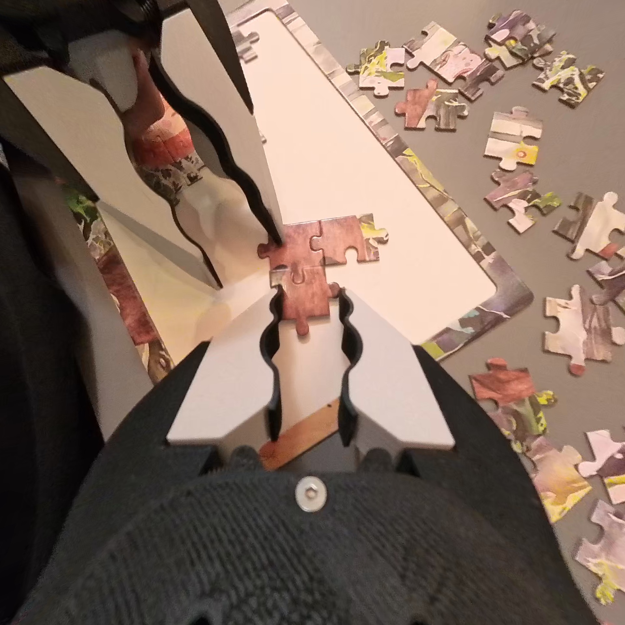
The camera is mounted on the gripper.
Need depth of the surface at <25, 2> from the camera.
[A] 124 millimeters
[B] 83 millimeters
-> [B] 83 millimeters
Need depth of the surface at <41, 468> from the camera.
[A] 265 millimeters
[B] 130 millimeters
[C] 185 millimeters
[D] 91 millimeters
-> [B] 130 millimeters
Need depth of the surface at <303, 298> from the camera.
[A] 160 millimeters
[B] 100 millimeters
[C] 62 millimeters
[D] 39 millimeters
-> [A] 160 millimeters
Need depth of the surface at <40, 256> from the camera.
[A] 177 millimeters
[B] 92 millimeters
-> [A] 177 millimeters
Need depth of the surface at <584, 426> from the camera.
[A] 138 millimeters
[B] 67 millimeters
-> [A] 138 millimeters
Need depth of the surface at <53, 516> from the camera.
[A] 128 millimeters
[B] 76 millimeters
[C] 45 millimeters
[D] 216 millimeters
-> [A] 128 millimeters
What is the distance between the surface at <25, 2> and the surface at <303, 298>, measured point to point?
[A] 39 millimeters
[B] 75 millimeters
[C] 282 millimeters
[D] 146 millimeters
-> [D] 146 millimeters
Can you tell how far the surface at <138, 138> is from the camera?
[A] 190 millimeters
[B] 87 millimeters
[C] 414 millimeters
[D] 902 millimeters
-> [A] 190 millimeters
